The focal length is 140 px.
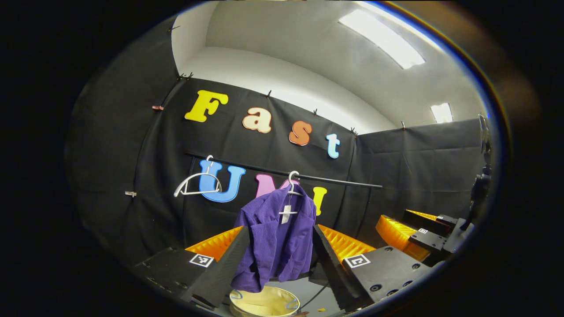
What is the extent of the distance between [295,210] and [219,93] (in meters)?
1.168

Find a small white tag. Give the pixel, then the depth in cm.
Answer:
(285, 215), 55.8 cm

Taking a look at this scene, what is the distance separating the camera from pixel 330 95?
1.707m

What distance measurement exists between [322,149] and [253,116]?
2.315 ft

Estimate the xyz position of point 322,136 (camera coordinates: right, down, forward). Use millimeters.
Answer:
(391, -282, 1297)

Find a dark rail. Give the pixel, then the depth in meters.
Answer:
(335, 181), 0.547 meters

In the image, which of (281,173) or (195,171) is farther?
(195,171)

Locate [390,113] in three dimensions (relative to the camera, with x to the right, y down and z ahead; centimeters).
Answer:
(209.7, -105.9, 197.4)

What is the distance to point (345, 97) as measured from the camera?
1.789m

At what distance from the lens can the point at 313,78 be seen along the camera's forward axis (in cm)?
170.8

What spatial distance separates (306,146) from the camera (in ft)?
3.999

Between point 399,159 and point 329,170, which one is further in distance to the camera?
point 329,170

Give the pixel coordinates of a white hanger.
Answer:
[291,190]

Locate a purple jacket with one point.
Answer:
(277, 246)

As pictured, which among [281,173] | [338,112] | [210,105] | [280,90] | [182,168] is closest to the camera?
[281,173]

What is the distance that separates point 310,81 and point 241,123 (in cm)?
136.7

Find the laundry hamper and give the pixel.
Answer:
[264,303]

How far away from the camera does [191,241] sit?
0.766 meters

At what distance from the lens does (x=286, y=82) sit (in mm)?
1511

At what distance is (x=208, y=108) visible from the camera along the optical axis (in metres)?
0.940

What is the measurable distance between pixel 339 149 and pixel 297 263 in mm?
1207

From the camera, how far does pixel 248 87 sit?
3.940ft
